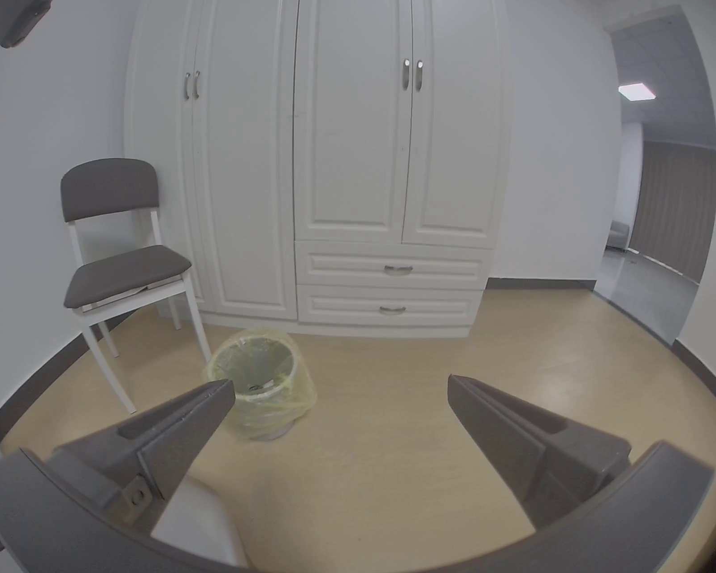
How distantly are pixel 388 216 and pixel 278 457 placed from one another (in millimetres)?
831

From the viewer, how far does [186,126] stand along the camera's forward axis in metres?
0.60

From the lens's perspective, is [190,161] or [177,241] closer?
[190,161]

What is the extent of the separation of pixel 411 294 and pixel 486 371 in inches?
17.82

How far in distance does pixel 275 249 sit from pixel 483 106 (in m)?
0.94

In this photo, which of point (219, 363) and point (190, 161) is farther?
point (190, 161)

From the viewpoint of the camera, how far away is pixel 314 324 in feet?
3.31

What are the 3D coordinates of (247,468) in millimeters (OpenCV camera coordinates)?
(-275, 487, 484)

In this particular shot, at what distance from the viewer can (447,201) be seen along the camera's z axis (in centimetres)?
79.2

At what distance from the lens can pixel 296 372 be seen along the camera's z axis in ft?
1.77

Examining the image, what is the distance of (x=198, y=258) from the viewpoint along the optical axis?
33.28 inches

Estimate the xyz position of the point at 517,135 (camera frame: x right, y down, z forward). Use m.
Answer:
(1.018, -0.904, 1.123)

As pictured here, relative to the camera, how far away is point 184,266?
1.888 feet

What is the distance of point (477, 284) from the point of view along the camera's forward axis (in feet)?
3.10

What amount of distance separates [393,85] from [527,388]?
3.989 feet

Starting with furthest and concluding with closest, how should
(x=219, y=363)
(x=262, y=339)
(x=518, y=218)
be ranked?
(x=518, y=218), (x=262, y=339), (x=219, y=363)

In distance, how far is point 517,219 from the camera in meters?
1.37

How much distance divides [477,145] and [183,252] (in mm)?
1247

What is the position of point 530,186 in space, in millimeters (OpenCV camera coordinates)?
(1158, -628, 1272)

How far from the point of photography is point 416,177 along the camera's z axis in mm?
751

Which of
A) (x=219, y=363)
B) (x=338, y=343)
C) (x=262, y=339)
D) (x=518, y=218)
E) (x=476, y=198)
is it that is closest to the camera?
(x=219, y=363)

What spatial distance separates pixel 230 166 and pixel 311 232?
0.39 metres

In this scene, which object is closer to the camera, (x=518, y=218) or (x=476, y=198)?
(x=476, y=198)
